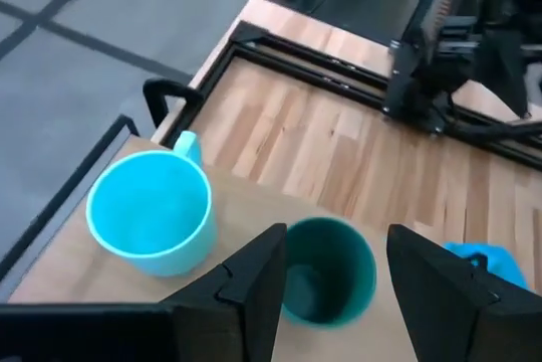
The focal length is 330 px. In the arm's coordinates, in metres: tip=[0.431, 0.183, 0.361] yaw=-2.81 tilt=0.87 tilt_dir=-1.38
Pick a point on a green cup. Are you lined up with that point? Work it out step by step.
Green cup: at (326, 272)
Where the gripper would land if it went straight down: (275, 332)
Gap right in the picture ≈ 0.038 m
Gap up in the picture ≈ 0.044 m
Picture right, in the arm's axes = (cos(yaw), sin(yaw)) = (cos(-2.81), sin(-2.81)) = (-0.946, -0.326)
Picture up, in the arm's axes = (-sin(yaw), cos(yaw)) = (0.326, -0.946)
Move = gap right * picture right + gap up * picture up = 0.038 * (-0.946, -0.326) + 0.044 * (0.326, -0.946) = (-0.022, -0.054) m
New position = tip + move = (0.431, 0.183) + (-0.022, -0.054) = (0.409, 0.129) m
Distance to move = sqrt((-0.022)^2 + (-0.054)^2) = 0.058 m
Lined up (within 0.02 m)? 0.058 >= 0.02, so no
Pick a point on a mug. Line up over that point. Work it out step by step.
Mug: at (151, 217)
Where the gripper would land if it went straight down: (275, 332)
Gap right in the picture ≈ -0.136 m
Gap up in the picture ≈ 0.088 m
Picture right, in the arm's axes = (cos(yaw), sin(yaw)) = (cos(-2.81), sin(-2.81)) = (-0.946, -0.326)
Picture up, in the arm's axes = (-sin(yaw), cos(yaw)) = (0.326, -0.946)
Move = gap right * picture right + gap up * picture up = -0.136 * (-0.946, -0.326) + 0.088 * (0.326, -0.946) = (0.157, -0.039) m
New position = tip + move = (0.431, 0.183) + (0.157, -0.039) = (0.588, 0.144) m
Distance to move = sqrt(0.157^2 + (-0.039)^2) = 0.162 m
Lined up before moving (within 0.02 m)? 0.162 >= 0.02, so no
